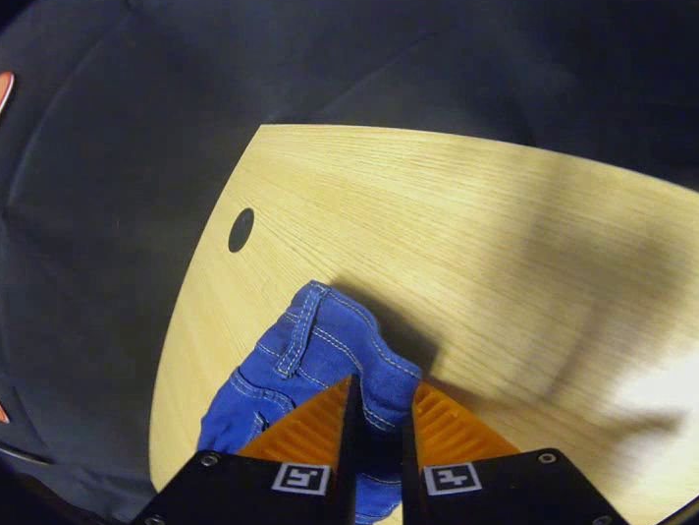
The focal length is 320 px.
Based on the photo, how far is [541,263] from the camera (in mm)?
120

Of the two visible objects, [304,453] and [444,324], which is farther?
[444,324]

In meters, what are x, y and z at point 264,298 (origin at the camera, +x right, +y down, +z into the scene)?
(-0.077, 0.037, 0.277)

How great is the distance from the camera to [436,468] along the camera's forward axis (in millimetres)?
64

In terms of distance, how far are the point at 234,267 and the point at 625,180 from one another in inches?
14.17

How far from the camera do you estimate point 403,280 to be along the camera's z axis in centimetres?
17.4

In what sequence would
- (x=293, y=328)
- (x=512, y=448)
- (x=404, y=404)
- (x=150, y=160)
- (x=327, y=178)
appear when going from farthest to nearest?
(x=150, y=160), (x=327, y=178), (x=293, y=328), (x=404, y=404), (x=512, y=448)

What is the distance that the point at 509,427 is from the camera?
105 millimetres

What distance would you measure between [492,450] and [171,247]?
0.521 meters

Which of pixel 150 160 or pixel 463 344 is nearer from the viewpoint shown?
pixel 463 344

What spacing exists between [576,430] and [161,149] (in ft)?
1.842

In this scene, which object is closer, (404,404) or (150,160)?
(404,404)

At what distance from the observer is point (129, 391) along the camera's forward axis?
464 millimetres

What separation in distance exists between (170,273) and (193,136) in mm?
257

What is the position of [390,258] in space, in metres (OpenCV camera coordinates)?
(0.024, -0.003, 0.186)

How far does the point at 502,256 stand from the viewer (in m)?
0.136

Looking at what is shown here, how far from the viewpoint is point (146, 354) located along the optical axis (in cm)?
48.0

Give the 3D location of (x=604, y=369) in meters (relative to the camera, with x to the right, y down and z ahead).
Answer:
(0.098, 0.049, 0.086)

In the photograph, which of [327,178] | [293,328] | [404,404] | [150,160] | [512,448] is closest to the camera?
[512,448]

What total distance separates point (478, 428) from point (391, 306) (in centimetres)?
9.7

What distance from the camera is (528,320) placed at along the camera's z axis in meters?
0.117

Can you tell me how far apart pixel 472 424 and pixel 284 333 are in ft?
0.393

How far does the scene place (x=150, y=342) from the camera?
48.0 cm
